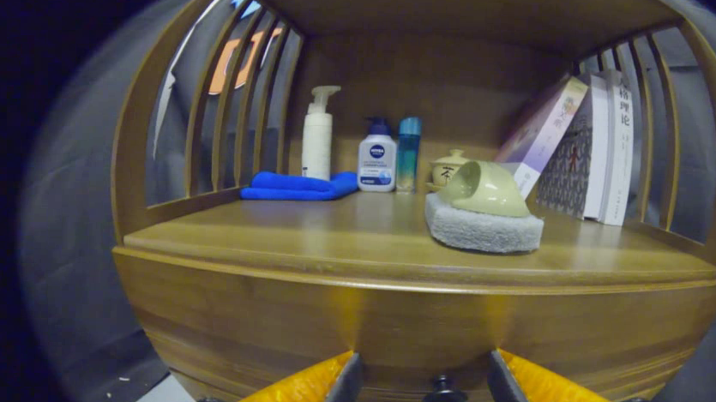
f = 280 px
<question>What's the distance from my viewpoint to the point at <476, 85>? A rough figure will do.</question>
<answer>About 41 cm.</answer>
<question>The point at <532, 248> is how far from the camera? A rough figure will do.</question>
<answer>About 14 cm.</answer>
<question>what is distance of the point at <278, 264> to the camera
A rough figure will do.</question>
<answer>About 14 cm.</answer>
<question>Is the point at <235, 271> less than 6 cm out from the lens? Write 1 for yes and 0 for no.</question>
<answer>0</answer>
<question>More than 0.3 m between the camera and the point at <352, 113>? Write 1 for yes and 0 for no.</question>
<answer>1</answer>
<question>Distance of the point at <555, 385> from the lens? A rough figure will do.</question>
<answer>About 7 cm.</answer>
